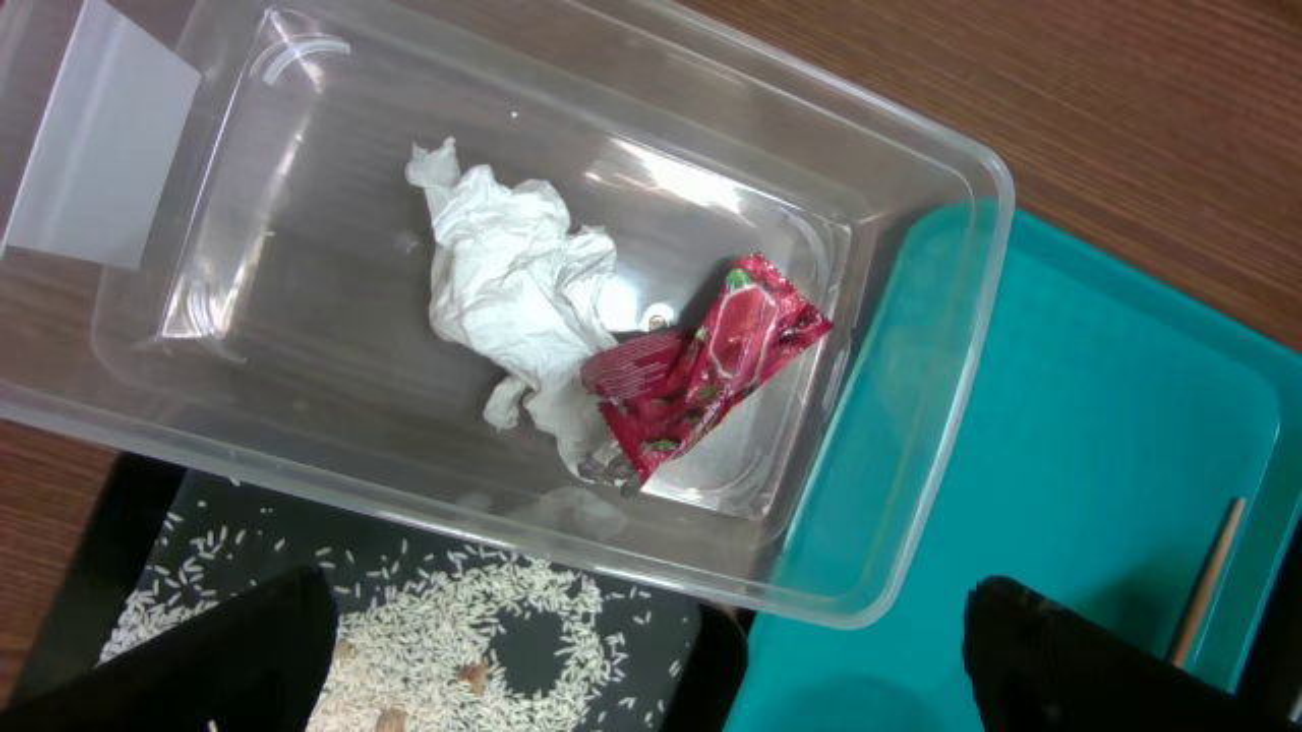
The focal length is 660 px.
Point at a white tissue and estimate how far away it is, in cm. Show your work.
Location: (517, 273)
Opposite edges: (430, 319), (599, 293)
Size in pixels = √((599 − 430)² + (319 − 293)²) = 171 px
Physical size ≈ 7.1 cm
Depth = focal length × physical size / size in pixels = 660 × 7.1 / 171 = 27.4 cm
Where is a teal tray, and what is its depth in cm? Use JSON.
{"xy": [1132, 423], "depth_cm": 38.5}
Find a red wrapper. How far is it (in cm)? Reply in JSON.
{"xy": [672, 379], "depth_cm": 28.8}
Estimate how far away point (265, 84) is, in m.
0.281
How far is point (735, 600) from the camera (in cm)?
23.0
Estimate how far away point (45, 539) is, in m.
0.279
